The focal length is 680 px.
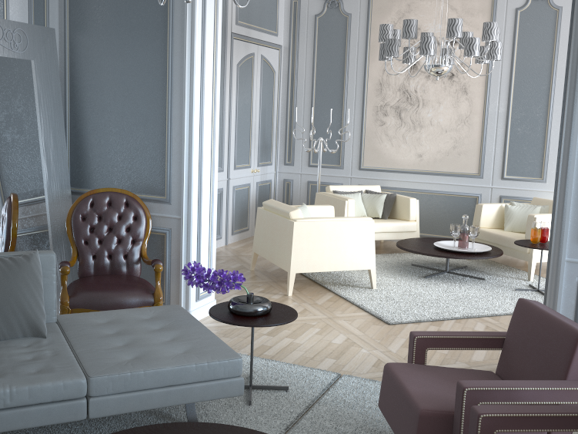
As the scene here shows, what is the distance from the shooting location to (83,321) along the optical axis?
9.81 ft

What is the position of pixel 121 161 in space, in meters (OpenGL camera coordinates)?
(-1.06, 0.35, -4.26)

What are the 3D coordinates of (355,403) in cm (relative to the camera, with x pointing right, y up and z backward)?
(30, -85, -314)

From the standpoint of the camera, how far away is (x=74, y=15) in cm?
427

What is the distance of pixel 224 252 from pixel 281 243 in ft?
4.63

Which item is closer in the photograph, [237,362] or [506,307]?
[237,362]

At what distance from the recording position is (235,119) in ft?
22.1

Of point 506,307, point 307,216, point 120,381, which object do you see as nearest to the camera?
point 120,381

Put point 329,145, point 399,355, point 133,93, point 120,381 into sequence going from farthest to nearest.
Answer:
point 329,145 → point 133,93 → point 399,355 → point 120,381

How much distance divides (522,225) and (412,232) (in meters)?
0.99

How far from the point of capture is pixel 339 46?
24.2 ft

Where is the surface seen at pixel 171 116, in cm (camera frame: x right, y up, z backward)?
(-71, 60, -408)

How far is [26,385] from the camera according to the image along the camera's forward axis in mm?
2274

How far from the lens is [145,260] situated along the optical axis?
404 centimetres

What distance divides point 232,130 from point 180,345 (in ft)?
13.7

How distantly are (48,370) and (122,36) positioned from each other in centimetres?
240

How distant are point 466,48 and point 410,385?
3.48 meters

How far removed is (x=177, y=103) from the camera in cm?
405

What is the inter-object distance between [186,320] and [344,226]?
7.39ft

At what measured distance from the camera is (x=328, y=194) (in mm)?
6724

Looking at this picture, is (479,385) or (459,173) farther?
(459,173)

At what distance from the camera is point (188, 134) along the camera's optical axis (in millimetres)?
4063
